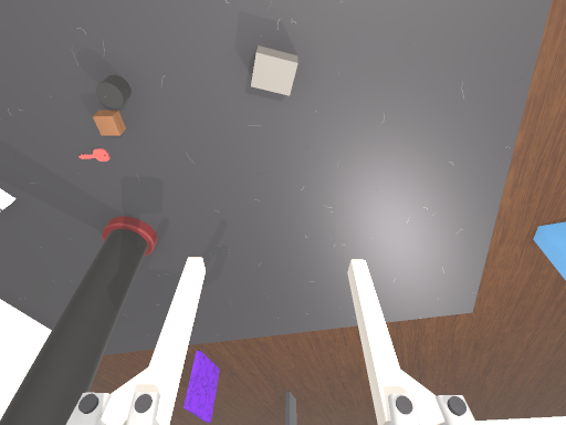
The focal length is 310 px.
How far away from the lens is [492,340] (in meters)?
2.194

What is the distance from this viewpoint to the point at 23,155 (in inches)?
17.78

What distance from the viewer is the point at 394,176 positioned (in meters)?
0.465

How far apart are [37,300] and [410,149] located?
34.19 inches

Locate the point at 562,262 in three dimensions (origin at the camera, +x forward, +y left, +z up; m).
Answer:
(1.304, -1.189, -0.214)

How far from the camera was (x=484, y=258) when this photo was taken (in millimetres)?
590

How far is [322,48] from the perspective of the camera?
0.347 m

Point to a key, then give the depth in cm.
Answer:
(96, 155), 44.6 cm

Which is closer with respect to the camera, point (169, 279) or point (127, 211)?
point (127, 211)

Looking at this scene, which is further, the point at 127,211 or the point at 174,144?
the point at 127,211

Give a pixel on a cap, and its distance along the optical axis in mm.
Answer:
(113, 91), 360 mm

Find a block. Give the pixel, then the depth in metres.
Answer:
[274, 70], 0.338 metres

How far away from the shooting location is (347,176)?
0.466m

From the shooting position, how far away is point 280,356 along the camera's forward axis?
96.58 inches

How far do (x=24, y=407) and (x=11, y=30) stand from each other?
400 millimetres

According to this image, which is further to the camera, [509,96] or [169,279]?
[169,279]

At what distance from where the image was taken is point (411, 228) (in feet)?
1.768

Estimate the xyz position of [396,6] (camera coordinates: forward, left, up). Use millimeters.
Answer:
(319, -118, 215)

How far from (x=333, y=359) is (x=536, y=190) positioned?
185.3 centimetres

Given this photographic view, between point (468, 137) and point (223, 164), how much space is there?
0.345 metres
